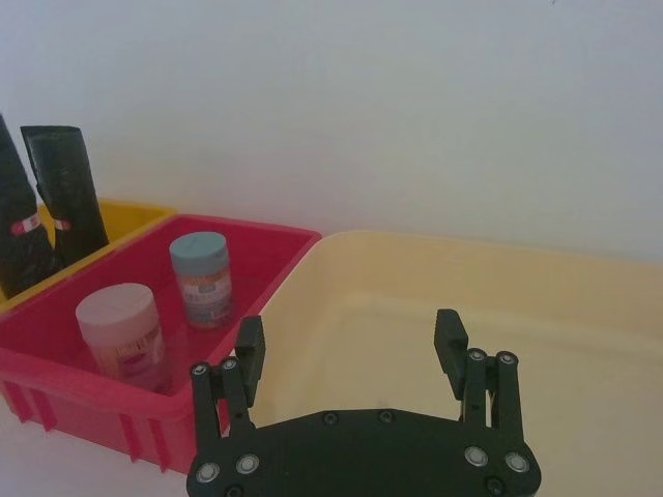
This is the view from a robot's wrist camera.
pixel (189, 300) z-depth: 36.3 cm
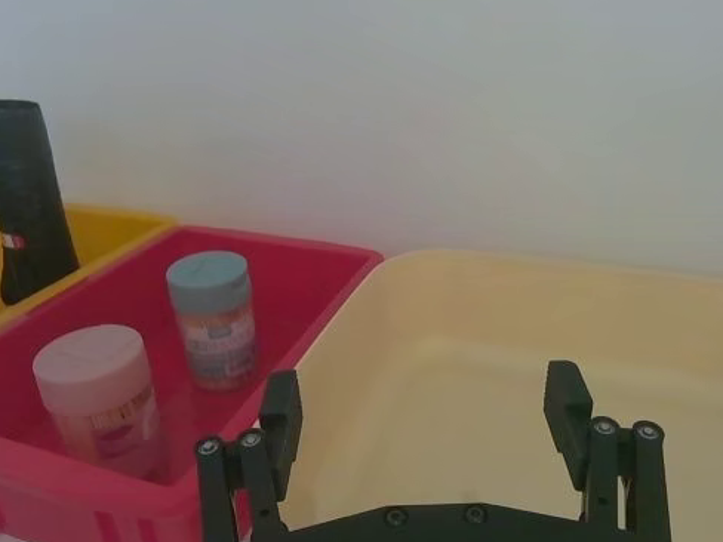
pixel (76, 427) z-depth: 27.5 cm
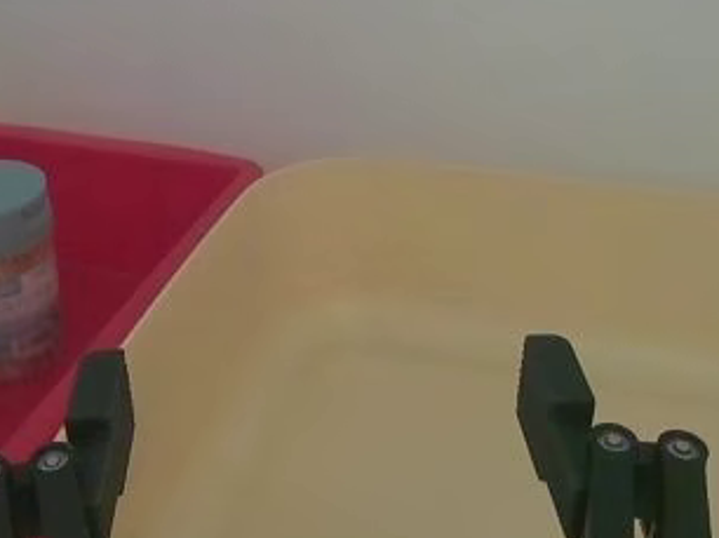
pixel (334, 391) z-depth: 38.6 cm
